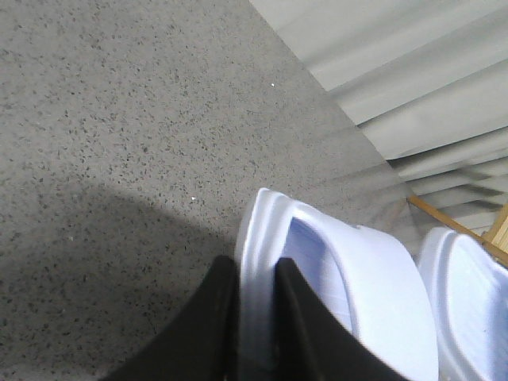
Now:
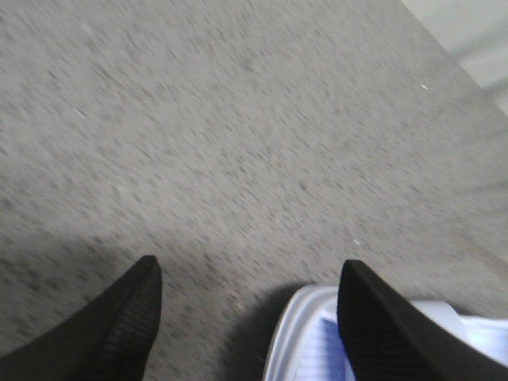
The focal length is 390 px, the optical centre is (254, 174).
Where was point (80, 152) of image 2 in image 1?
out of view
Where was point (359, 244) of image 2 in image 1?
[199, 202]
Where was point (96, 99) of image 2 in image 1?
out of view
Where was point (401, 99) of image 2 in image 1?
[249, 92]
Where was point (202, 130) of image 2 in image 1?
[48, 94]
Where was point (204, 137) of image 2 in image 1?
[49, 101]
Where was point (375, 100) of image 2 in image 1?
[225, 90]
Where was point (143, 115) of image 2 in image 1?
out of view
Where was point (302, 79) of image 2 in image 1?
[153, 64]
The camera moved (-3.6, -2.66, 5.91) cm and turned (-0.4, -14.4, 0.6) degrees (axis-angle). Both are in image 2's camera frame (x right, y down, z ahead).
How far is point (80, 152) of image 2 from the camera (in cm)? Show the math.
Match in image 1: out of view, so can't triangulate
Estimated depth ~ 16.5 cm
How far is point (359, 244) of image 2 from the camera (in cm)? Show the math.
Match in image 1: (199, 202)
Lens distortion: small
Without the rotation = (199, 202) rotated by (0.4, 14.4, -0.6) degrees = (298, 199)
Parallax in x = 298 - 359 = -61 px
Pixels from centre = 298 - 254 = 44 px
Depth = (focal length * move right - pixels from centre * move ahead) / parallax = (390 * (-3.6) - 44 * 5.91) / (-61) = (-1404 - 260.04) / (-61) = -1664.04 / (-61) = 27.3 cm
